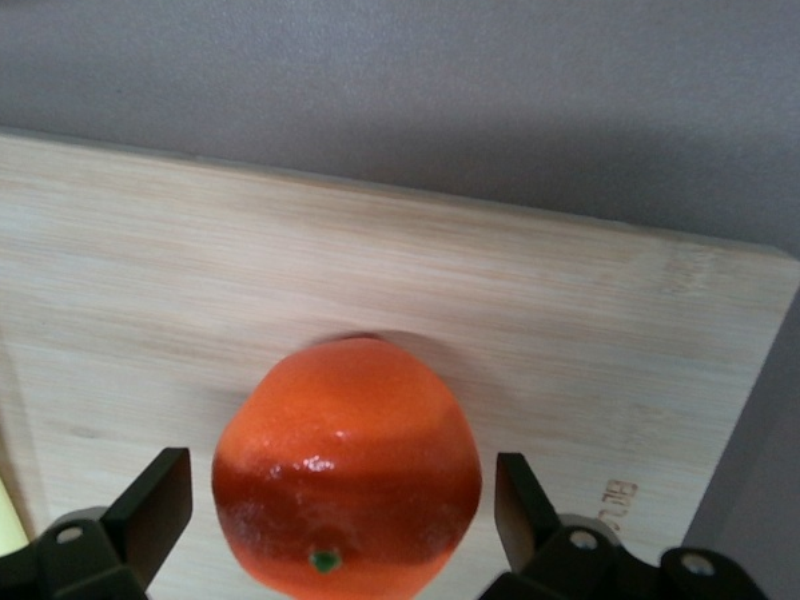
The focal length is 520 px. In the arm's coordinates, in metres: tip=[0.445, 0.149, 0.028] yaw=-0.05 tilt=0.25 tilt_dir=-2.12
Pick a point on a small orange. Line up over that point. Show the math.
Small orange: pixel (347, 467)
Spot straight below the gripper: (344, 480)
Gap right in the image ≈ 0.007 m
Gap up in the image ≈ 0.030 m
Image right, in the arm's axes = (cos(yaw), sin(yaw)) = (cos(-0.05), sin(-0.05)) = (0.999, -0.050)
Image up, in the arm's axes = (-sin(yaw), cos(yaw)) = (0.050, 0.999)
Move = gap right · image right + gap up · image up = 0.007 · (0.999, -0.050) + 0.030 · (0.050, 0.999) = (0.008, 0.030) m
Goal = tip + move = (0.445, 0.149) + (0.008, 0.030) = (0.453, 0.179) m
Distance to move = √(0.008² + 0.030²) = 0.031 m
Already lined up (within 0.02 m)? 0.031 ≥ 0.02, so no
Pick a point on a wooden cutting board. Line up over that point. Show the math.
Wooden cutting board: pixel (213, 265)
Spot straight below the gripper: (344, 480)
Gap right in the image ≈ -0.043 m
Gap up in the image ≈ 0.066 m
Image right, in the arm's axes = (cos(yaw), sin(yaw)) = (cos(-0.05), sin(-0.05)) = (0.999, -0.050)
Image up, in the arm's axes = (-sin(yaw), cos(yaw)) = (0.050, 0.999)
Move = gap right · image right + gap up · image up = -0.043 · (0.999, -0.050) + 0.066 · (0.050, 0.999) = (-0.040, 0.068) m
Goal = tip + move = (0.445, 0.149) + (-0.040, 0.068) = (0.405, 0.217) m
Distance to move = √((-0.040)² + 0.068²) = 0.079 m
Already lined up (within 0.02 m)? 0.079 ≥ 0.02, so no
